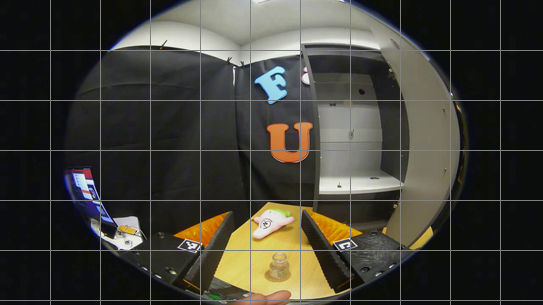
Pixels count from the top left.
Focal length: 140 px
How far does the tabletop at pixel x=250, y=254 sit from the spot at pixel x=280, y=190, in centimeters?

58.6 centimetres

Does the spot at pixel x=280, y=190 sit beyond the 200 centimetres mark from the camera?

No

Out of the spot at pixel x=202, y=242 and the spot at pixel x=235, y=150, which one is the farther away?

The spot at pixel x=235, y=150

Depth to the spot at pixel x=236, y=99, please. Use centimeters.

99.8 centimetres

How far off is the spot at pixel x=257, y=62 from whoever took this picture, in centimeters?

92.6 centimetres

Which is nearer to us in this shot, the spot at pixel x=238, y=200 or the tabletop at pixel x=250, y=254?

The tabletop at pixel x=250, y=254

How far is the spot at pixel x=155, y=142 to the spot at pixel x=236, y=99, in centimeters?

71.5 centimetres

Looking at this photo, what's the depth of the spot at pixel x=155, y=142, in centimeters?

57.5 centimetres

